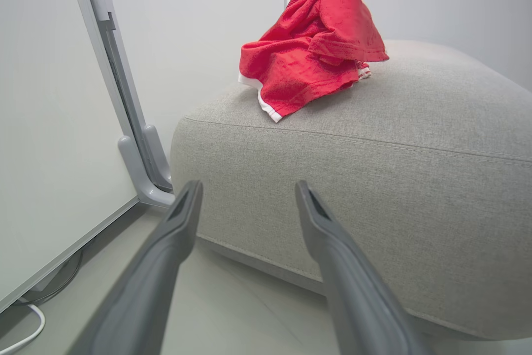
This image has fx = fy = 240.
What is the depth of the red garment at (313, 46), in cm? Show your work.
Actual size ≈ 18.2 cm
Edges: (241, 82), (371, 18)
Size in the image = sqrt((371 - 241)^2 + (82 - 18)^2) = 145 px
Depth = focal length * actual size / size in the image = 240 * 18.2 / 145 = 30.1 cm
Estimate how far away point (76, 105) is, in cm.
47.6
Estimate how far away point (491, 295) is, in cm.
23.8
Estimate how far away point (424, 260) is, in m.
0.26
